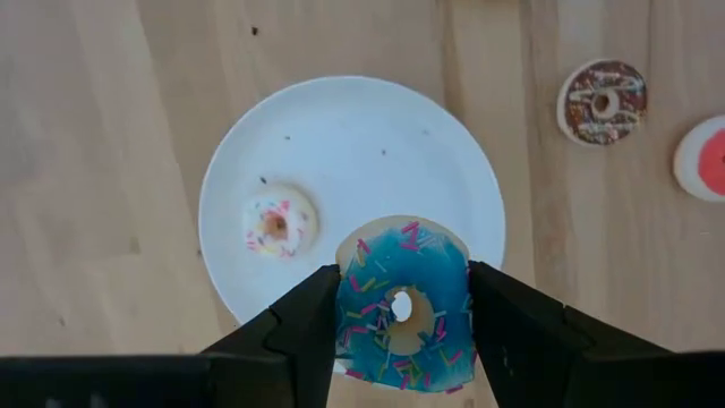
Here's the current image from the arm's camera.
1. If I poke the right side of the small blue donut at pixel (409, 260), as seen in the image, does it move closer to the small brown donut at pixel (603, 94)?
No
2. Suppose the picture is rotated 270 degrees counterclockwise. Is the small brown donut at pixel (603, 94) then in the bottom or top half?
Bottom
